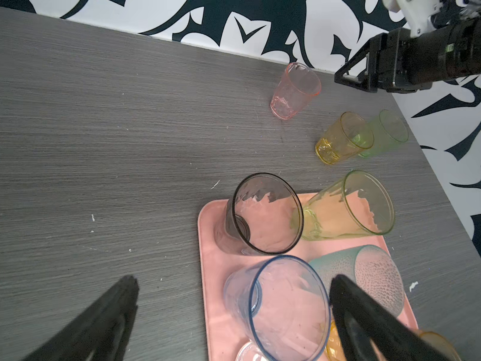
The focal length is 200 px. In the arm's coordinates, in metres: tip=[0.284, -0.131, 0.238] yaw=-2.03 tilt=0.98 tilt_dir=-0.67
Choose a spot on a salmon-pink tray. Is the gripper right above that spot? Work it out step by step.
Salmon-pink tray: at (228, 339)
Going straight down, the gripper lands at: (182, 287)
Gap right in the image ~ 0.067 m
Gap up in the image ~ -0.059 m
Image right, in the arm's axes = (cos(yaw), sin(yaw)) = (cos(-2.03), sin(-2.03)) = (-0.443, -0.896)
Image up, in the arm's axes = (-sin(yaw), cos(yaw)) = (0.896, -0.443)
Move = gap right * image right + gap up * image up = 0.067 * (-0.443, -0.896) + (-0.059) * (0.896, -0.443) = (-0.083, -0.034) m
New position = tip + move = (0.284, -0.131) + (-0.083, -0.034) = (0.201, -0.165) m
Distance to move = sqrt((-0.083)**2 + (-0.034)**2) = 0.090 m
Lined up (within 0.02 m)? 0.090 >= 0.02, so no
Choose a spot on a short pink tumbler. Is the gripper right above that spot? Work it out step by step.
Short pink tumbler: at (286, 98)
Going straight down, the gripper lands at: (182, 287)
Gap right in the image ~ 0.177 m
Gap up in the image ~ 0.332 m
Image right, in the arm's axes = (cos(yaw), sin(yaw)) = (cos(-2.03), sin(-2.03)) = (-0.443, -0.896)
Image up, in the arm's axes = (-sin(yaw), cos(yaw)) = (0.896, -0.443)
Move = gap right * image right + gap up * image up = 0.177 * (-0.443, -0.896) + 0.332 * (0.896, -0.443) = (0.219, -0.306) m
New position = tip + move = (0.284, -0.131) + (0.219, -0.306) = (0.503, -0.437) m
Distance to move = sqrt(0.219**2 + (-0.306)**2) = 0.376 m
Lined up (within 0.02 m)? 0.376 >= 0.02, so no
